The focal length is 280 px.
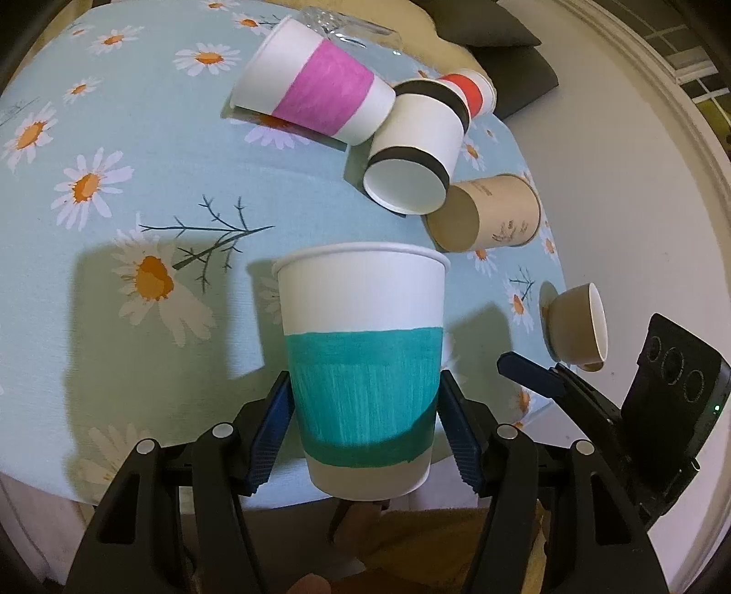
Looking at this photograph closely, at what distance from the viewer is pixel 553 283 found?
13.55 inches

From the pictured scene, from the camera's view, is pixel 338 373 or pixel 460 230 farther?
pixel 460 230

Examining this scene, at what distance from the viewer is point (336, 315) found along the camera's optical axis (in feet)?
0.282

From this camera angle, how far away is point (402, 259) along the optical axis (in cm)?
8.7

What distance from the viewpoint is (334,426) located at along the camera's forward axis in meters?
0.088

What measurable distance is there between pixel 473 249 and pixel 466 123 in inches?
4.00

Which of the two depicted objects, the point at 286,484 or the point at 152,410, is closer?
the point at 152,410

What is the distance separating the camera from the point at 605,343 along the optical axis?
0.273 m

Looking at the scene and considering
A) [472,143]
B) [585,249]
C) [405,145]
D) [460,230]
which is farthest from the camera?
[585,249]

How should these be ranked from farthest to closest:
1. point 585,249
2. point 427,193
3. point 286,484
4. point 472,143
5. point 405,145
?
point 585,249 → point 472,143 → point 427,193 → point 405,145 → point 286,484

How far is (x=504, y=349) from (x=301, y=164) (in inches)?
8.84

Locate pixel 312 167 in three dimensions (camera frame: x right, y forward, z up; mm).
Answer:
(-35, 165, 90)

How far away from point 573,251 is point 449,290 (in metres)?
0.632

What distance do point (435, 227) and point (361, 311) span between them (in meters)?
0.146

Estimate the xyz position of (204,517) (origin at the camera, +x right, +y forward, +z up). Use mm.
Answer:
(-36, 42, -47)

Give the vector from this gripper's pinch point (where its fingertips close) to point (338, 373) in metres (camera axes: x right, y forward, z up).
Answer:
(-0.009, -0.044, 0.014)

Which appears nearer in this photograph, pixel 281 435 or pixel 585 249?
pixel 281 435

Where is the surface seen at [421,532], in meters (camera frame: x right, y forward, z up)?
(0.084, 0.326, -0.348)

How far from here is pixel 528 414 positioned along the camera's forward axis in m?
0.245

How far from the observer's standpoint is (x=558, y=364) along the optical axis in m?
0.190

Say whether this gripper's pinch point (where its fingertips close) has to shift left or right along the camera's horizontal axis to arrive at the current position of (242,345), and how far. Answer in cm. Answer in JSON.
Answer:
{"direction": "left", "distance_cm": 5.8}

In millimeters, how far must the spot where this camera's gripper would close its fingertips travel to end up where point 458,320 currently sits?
105

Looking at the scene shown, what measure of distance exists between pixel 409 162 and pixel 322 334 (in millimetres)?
113

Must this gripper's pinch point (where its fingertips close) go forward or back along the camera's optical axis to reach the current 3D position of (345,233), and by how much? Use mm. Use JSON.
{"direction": "forward", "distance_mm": 37}

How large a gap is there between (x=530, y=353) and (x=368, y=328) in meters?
0.253

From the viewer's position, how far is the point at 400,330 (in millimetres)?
87

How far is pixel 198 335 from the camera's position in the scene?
0.112 meters
